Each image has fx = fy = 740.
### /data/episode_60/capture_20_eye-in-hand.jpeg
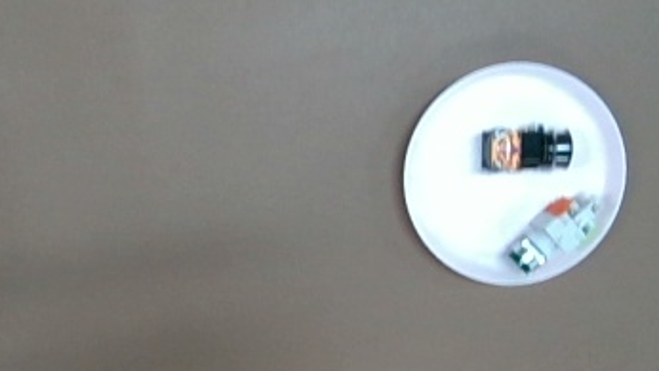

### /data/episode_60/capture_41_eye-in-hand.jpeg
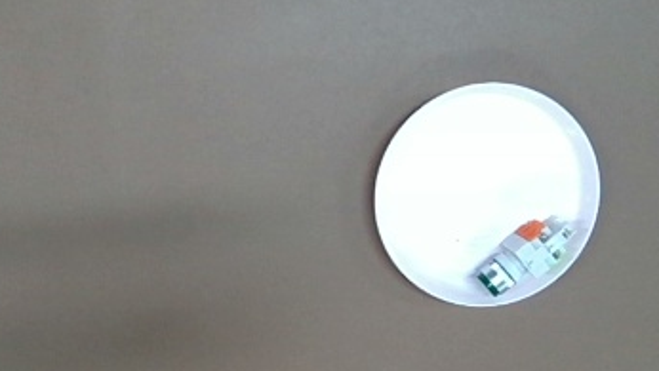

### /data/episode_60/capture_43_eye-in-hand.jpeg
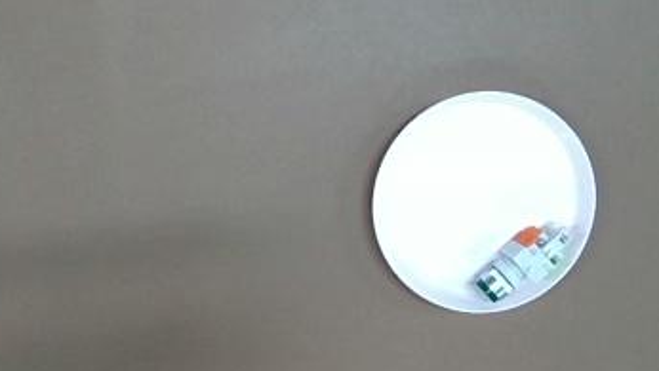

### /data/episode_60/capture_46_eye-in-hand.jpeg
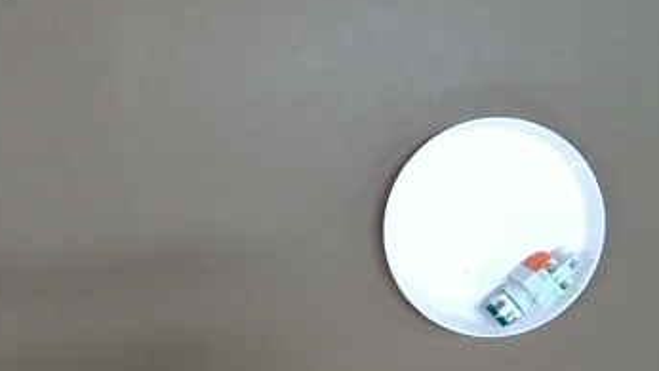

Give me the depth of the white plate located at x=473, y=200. It's roughly 0.624 m from the lens.
